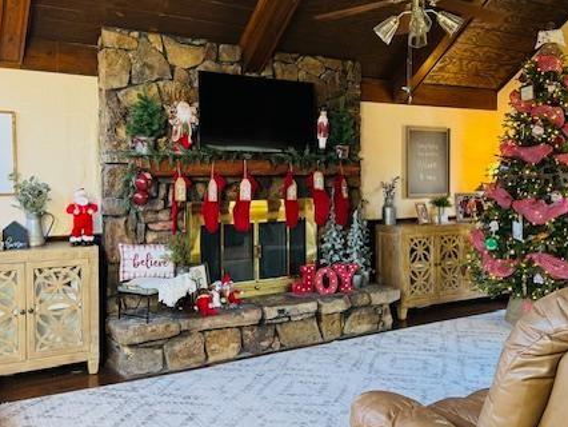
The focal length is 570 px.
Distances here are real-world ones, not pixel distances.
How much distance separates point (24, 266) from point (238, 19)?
101 inches

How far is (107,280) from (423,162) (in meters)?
3.65

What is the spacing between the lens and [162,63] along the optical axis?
4.81m

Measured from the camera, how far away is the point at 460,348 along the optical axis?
4649 mm

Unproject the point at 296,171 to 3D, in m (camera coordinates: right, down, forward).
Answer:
(0.12, -0.40, 5.38)

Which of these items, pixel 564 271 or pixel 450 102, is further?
pixel 450 102

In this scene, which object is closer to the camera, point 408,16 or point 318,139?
point 408,16

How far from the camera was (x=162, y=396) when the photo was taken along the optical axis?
3.78 meters

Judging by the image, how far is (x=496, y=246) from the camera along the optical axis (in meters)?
5.05

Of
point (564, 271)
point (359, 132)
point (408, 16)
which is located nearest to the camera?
point (408, 16)

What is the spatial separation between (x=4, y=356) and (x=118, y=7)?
268 cm

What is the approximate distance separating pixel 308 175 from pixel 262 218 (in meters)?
0.62

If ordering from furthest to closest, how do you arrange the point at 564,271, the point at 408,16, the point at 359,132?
the point at 359,132, the point at 564,271, the point at 408,16

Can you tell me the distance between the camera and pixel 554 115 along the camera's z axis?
476 centimetres

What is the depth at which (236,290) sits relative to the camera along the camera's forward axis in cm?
508

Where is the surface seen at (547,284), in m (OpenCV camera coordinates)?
(2.29, 0.62, 4.87)

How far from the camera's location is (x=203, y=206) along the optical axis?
495cm

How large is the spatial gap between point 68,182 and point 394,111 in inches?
135

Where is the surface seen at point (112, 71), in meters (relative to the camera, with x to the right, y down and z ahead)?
(-1.35, -1.13, 4.61)

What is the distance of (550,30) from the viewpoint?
18.4ft

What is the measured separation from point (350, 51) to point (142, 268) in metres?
2.91

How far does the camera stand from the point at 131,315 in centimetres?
456

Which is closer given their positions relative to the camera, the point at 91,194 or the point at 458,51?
the point at 91,194
